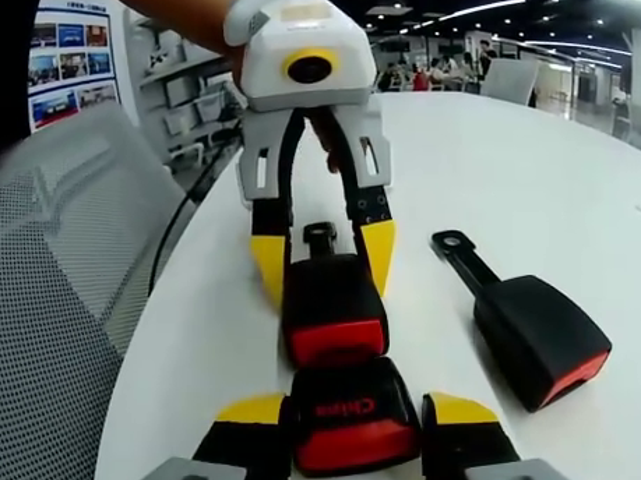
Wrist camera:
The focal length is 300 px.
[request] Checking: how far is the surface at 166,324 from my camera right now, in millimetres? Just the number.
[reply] 194
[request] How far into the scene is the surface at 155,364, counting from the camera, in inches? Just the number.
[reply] 6.4
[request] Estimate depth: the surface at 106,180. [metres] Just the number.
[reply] 0.254
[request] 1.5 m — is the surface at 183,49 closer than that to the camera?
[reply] Nope
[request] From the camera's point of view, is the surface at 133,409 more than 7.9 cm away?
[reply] Yep
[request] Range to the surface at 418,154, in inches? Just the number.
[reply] 17.4
